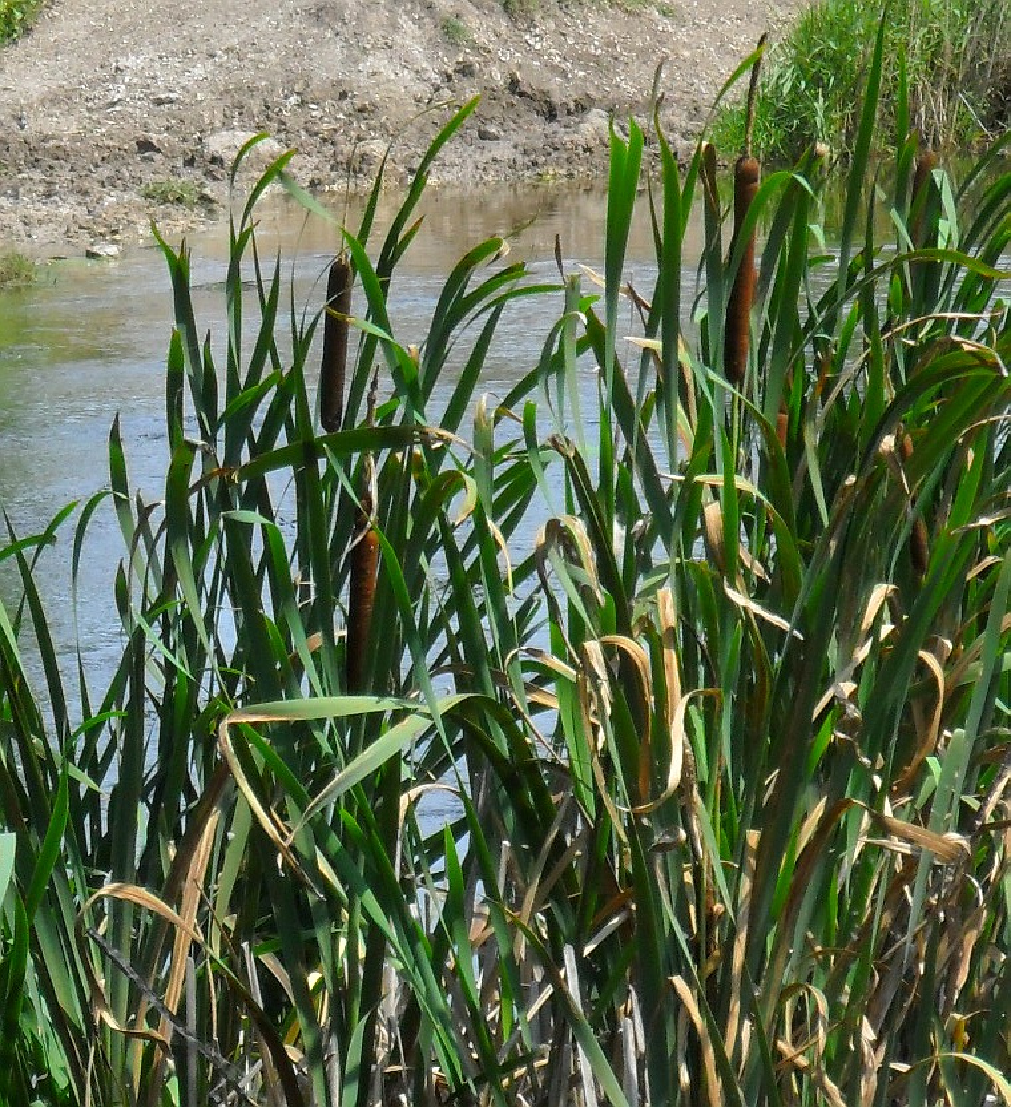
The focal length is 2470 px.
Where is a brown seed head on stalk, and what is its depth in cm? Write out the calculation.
Pixel: (748, 256)
Opposite edges: (734, 383), (764, 35)
Size in the image = √((764 − 734)² + (383 − 35)²) = 349 px
Physical size ≈ 31.0 cm
Depth = focal length × physical size ÷ size in the image = 2470 × 31.0 ÷ 349 = 219.4 cm
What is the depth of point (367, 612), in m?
2.147
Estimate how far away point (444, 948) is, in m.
2.163
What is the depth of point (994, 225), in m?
2.301
